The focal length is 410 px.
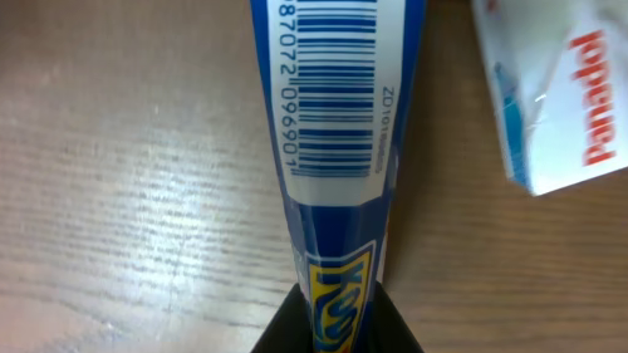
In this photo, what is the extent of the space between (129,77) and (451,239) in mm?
157

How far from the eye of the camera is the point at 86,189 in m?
0.188

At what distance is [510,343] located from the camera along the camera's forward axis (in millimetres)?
204

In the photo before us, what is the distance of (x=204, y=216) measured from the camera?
18.9 centimetres

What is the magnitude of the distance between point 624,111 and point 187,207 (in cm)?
17.8

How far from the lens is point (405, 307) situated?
20.0 centimetres

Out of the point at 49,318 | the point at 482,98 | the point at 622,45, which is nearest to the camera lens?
the point at 622,45

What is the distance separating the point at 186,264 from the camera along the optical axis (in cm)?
19.8

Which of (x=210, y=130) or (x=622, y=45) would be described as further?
(x=210, y=130)

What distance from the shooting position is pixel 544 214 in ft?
0.590

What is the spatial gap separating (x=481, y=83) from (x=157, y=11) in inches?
5.23

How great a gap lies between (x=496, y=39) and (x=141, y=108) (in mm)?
143

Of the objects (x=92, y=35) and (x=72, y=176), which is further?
(x=72, y=176)

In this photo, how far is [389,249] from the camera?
0.190 metres

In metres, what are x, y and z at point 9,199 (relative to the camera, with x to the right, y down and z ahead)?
(-0.138, 0.010, 0.192)

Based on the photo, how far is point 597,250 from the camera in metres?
0.184

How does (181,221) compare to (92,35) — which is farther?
(181,221)

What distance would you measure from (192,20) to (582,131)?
0.495 feet

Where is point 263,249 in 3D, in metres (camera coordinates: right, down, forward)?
(-0.023, 0.034, 0.193)

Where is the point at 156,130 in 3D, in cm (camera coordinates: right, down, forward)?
(-6.7, -2.0, 17.7)

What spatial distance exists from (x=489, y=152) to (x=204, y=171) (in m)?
0.125

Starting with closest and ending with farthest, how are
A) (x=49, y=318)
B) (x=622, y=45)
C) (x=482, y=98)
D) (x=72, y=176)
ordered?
(x=622, y=45)
(x=482, y=98)
(x=72, y=176)
(x=49, y=318)

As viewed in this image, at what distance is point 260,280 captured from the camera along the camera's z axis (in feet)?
0.653
